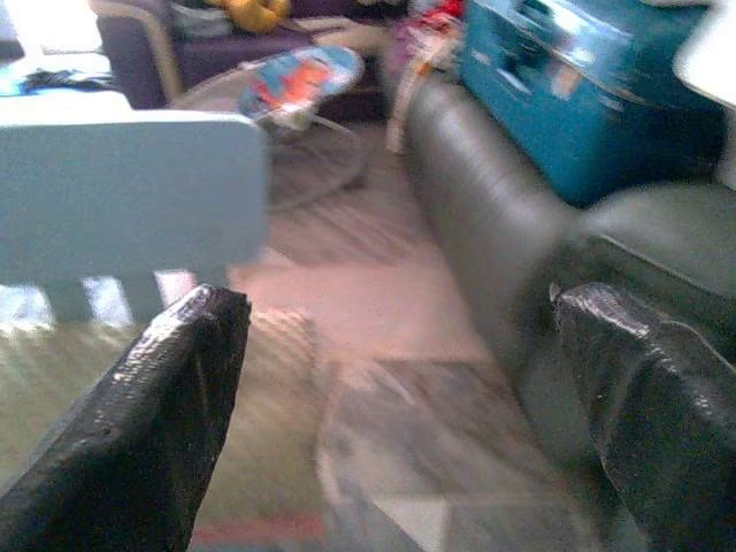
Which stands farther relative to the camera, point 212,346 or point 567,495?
point 567,495

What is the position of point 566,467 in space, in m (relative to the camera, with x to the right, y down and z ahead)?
(0.380, 0.385, 0.909)

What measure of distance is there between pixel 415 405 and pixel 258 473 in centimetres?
57.6

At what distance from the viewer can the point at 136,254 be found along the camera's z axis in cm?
58.8

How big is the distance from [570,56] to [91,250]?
724mm

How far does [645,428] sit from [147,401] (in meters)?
0.073

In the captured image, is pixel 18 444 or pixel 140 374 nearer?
pixel 140 374

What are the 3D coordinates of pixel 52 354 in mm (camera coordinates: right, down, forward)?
(-389, 104, 568)

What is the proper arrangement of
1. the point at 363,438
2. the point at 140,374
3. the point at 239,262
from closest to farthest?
the point at 140,374 < the point at 239,262 < the point at 363,438

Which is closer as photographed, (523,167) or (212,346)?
(212,346)

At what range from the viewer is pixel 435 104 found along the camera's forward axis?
116.0cm

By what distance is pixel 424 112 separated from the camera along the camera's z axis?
3.916ft

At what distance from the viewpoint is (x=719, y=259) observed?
1.621 ft

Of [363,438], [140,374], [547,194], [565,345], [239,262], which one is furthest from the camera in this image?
[363,438]

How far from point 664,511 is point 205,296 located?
8.2cm

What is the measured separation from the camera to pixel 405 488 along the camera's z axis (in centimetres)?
87.8

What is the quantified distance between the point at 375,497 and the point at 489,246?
508 millimetres

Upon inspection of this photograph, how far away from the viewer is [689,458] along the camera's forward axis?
64 mm

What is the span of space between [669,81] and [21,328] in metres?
0.887

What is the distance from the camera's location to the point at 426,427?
0.968m

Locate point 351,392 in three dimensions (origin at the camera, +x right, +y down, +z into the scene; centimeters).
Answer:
(-4.3, 26.9, 102.5)

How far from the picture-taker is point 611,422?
8.2 cm

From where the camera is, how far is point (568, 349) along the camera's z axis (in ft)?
0.319
